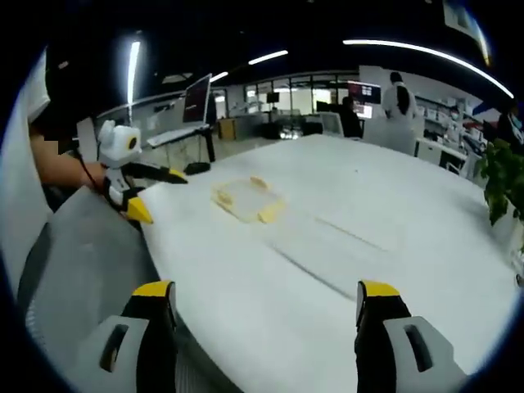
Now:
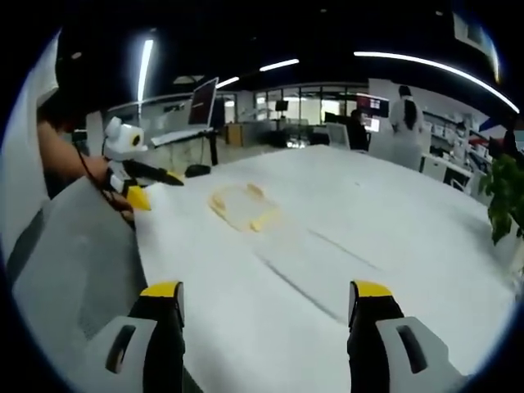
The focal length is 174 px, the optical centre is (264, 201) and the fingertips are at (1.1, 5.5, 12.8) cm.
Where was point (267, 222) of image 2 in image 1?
[274, 213]
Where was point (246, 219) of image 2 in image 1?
[254, 212]
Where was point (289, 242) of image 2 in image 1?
[298, 231]
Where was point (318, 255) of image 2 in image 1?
[327, 241]
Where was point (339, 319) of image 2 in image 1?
[352, 298]
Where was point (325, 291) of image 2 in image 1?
[338, 274]
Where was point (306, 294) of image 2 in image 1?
[319, 277]
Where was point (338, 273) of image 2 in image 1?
[348, 258]
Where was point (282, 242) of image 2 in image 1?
[290, 231]
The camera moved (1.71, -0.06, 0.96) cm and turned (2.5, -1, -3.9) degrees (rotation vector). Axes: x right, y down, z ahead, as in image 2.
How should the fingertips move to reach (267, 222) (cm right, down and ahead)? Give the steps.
In image 1: (274, 213)
Lens distortion: small
Corrected for the turn = (274, 213) rotated by (-2.5, 1, 3.9) degrees = (276, 221)
Shift in x = 276 - 267 = 9 px, too small to triangulate
Depth ≈ 33.5 cm
Right of the camera ≈ 0.5 cm
Down from the camera ≈ 4.2 cm
Offset = (right, down, depth) - fingertips = (0.5, 4.2, 33.5) - (1.1, 5.5, 12.8) = (-0.6, -1.3, 20.7) cm
Between the fingers? no
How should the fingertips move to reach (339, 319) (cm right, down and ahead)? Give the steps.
In image 1: (352, 298)
Lens distortion: too large to triangulate
Depth ≈ 15.5 cm
Right of the camera ≈ 8.8 cm
Down from the camera ≈ 14.0 cm
Offset = (right, down, depth) - fingertips = (8.8, 14.0, 15.5) - (1.1, 5.5, 12.8) = (7.7, 8.5, 2.7) cm
Between the fingers? no
